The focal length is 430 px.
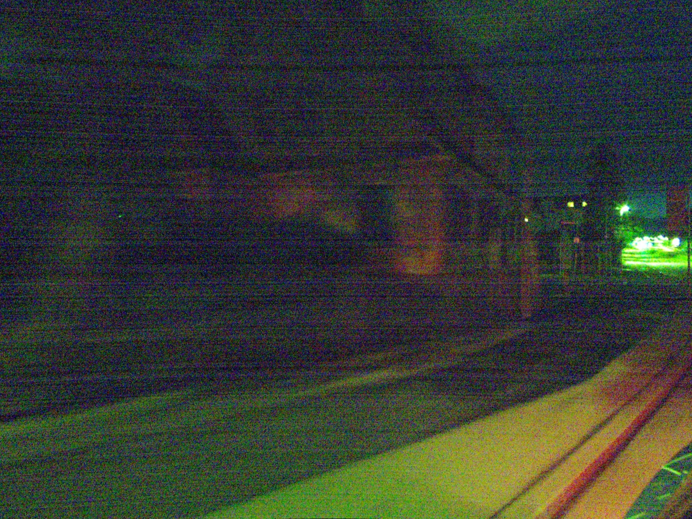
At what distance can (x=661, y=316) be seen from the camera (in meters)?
10.5

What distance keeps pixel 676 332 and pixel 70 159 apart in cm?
1054

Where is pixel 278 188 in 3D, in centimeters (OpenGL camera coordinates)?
(-242, 244, -1522)

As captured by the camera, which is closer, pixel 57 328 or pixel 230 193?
pixel 57 328

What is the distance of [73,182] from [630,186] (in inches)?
3474

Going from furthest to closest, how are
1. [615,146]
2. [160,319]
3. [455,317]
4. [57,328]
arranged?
[615,146]
[455,317]
[160,319]
[57,328]

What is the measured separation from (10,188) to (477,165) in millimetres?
11788

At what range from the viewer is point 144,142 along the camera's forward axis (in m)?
6.36

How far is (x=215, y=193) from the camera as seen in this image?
1404 centimetres

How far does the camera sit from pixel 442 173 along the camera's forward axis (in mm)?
12274

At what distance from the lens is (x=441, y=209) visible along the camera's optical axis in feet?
40.3

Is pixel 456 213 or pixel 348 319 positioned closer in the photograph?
pixel 348 319

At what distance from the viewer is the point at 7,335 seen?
5142mm

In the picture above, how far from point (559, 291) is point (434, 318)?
38.9 feet

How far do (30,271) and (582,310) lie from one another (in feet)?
38.9

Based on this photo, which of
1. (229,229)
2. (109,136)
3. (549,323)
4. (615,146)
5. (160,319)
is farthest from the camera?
(615,146)

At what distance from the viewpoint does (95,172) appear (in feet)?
18.5

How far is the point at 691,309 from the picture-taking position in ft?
39.6

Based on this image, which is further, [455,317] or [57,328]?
[455,317]

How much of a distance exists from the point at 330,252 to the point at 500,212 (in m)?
11.1

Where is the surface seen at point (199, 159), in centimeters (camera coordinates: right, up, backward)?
(-485, 316, -1399)

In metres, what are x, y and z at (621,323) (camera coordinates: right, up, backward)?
(5.75, -1.30, -9.21)

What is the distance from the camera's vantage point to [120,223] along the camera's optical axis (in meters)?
6.10
